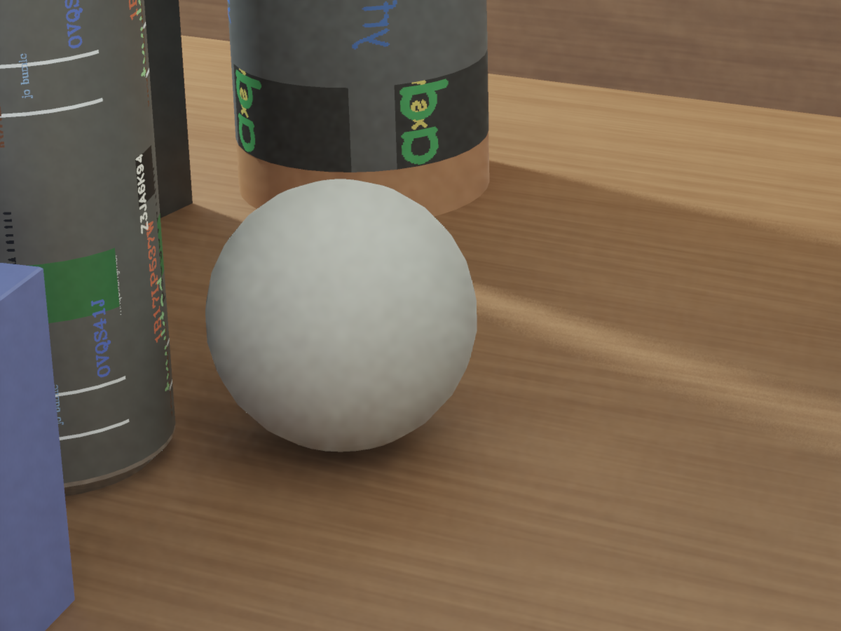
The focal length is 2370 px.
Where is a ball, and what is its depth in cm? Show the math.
Location: (340, 315)
Endpoints: (239, 226), (443, 404)
Apparent size = sqrt((443 - 239)^2 + (404 - 226)^2) = 271 px
True size: about 5.5 cm
Depth = focal length * true size / apparent size = 2370 * 5.5 / 271 = 48.1 cm
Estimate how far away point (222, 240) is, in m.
0.619
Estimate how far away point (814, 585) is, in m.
0.441
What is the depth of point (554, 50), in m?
0.917
